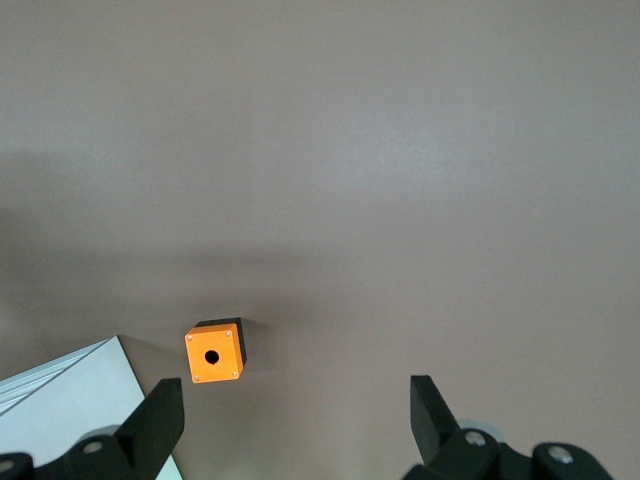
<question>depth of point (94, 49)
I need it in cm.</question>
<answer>57.6 centimeters.</answer>
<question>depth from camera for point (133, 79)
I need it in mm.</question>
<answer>582 millimeters.</answer>
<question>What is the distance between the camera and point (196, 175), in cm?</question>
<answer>59.9 centimeters.</answer>
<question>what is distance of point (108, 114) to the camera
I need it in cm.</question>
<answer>58.9 centimeters.</answer>
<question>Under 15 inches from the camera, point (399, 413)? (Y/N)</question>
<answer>N.</answer>
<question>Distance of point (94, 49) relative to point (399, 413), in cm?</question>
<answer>74.9 centimeters.</answer>
